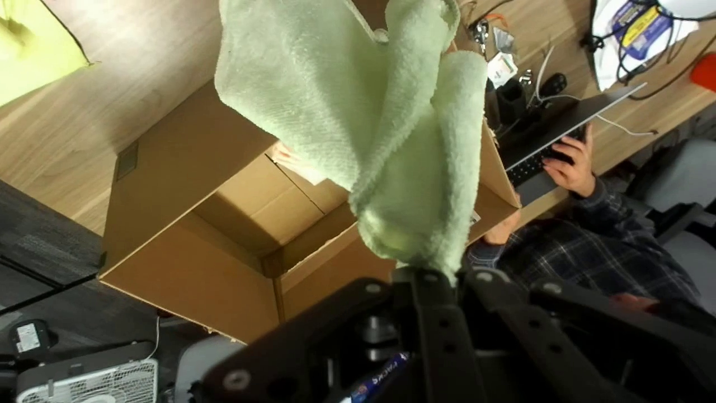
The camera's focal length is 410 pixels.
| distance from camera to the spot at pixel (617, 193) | 110 centimetres |
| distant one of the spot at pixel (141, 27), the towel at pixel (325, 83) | the spot at pixel (141, 27) |
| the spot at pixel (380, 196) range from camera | 15 centimetres |
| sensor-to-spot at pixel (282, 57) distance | 16 centimetres |
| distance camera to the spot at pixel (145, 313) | 182 centimetres |
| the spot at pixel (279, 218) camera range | 82 centimetres |
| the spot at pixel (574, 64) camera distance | 84 centimetres |
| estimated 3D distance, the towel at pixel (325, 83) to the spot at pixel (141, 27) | 52 centimetres |
